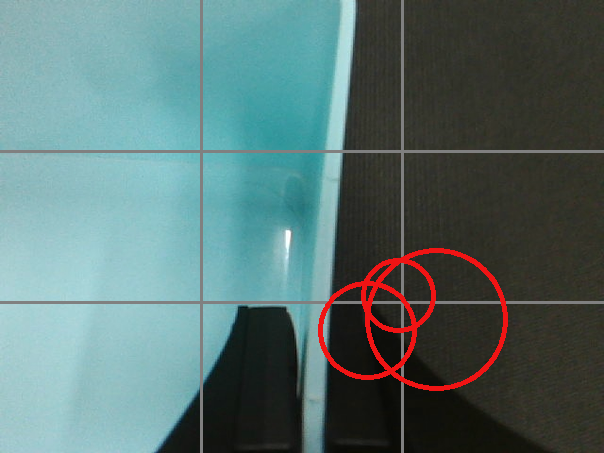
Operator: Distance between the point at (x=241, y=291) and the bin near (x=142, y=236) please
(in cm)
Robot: approx. 5.0 cm
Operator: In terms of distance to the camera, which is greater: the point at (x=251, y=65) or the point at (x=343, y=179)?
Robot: the point at (x=343, y=179)
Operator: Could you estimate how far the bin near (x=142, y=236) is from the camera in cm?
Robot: approx. 20.9 cm
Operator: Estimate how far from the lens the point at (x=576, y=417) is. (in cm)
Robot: approx. 19.5 cm
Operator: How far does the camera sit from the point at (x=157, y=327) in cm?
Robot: approx. 20.0 cm
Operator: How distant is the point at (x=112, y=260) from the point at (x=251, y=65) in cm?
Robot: approx. 10.4 cm
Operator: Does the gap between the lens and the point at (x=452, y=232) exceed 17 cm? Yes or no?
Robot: yes
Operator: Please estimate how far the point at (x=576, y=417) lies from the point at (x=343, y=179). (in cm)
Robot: approx. 14.1 cm
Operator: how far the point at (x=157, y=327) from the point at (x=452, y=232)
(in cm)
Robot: approx. 13.9 cm
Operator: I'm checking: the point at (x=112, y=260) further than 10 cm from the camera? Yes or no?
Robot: yes
